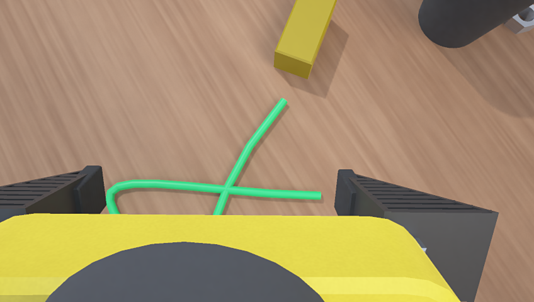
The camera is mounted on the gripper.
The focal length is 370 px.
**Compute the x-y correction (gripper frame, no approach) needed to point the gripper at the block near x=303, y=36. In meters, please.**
0.047 meters to the right, 0.050 meters up

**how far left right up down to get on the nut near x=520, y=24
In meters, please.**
0.206 meters to the right, 0.057 meters up

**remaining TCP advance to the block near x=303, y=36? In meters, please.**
0.124 meters

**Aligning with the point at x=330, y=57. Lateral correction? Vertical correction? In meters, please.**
0.070 meters to the right, 0.034 meters up

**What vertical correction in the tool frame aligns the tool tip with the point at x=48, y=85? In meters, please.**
0.016 meters up

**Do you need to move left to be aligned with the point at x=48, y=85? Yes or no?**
Yes

